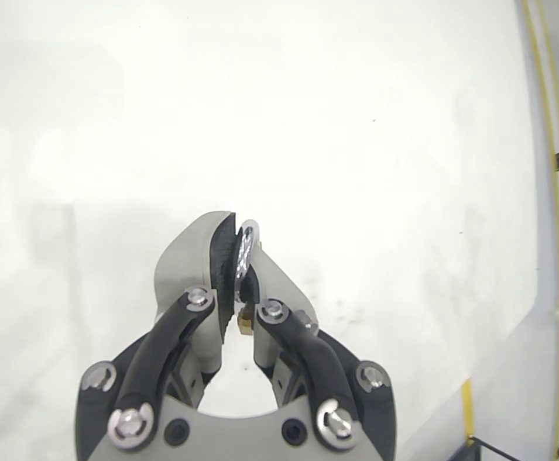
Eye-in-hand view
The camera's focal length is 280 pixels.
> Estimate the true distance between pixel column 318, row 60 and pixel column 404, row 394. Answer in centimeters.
34.1 centimeters or so.
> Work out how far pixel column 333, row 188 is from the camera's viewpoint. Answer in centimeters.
Approximately 23.8 centimeters.
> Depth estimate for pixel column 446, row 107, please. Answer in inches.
Maybe 12.6 inches.
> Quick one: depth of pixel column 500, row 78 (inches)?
15.2 inches, roughly.
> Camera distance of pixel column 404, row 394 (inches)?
Close to 12.3 inches.
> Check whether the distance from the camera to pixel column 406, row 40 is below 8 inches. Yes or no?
no
